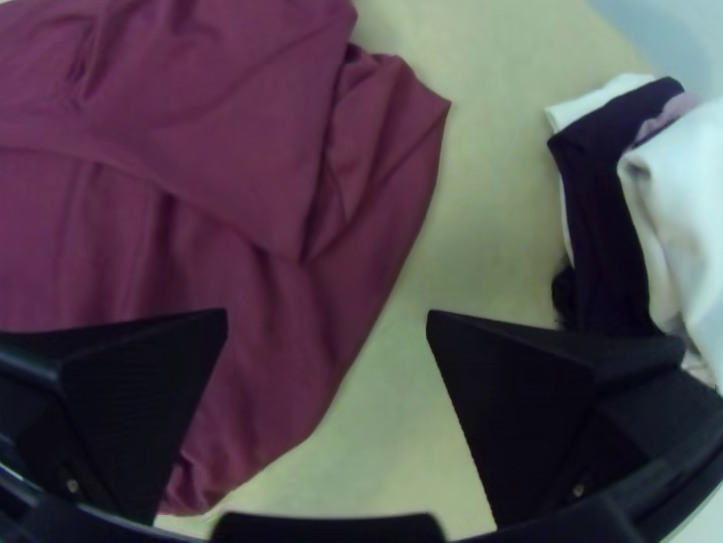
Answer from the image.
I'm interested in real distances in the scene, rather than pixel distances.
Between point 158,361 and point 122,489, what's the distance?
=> 33mm
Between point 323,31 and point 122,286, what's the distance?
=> 184mm
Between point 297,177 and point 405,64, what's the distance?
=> 91mm
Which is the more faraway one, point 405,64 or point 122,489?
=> Point 405,64
